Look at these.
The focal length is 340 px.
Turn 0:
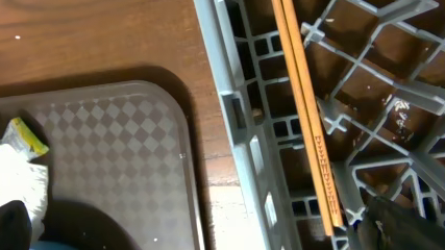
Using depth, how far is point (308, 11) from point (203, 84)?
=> Around 105 mm.
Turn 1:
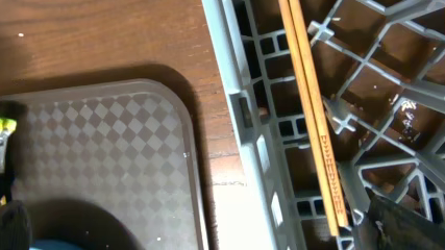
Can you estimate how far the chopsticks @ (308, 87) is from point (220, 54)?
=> Around 94 mm.
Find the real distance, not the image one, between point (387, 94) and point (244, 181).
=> Around 135 mm.
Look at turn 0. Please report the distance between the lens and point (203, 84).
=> Around 300 mm.
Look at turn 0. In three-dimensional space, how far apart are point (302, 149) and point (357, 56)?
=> Around 84 mm.
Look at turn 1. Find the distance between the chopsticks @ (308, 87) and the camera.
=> Around 257 mm.
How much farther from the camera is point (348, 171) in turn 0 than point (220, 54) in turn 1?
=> 77 mm.
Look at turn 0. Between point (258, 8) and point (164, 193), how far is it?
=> Around 190 mm.
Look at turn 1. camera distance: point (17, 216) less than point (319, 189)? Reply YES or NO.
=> YES.
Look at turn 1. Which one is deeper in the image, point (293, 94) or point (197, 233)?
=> Point (197, 233).
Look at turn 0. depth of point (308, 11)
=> Around 266 mm.
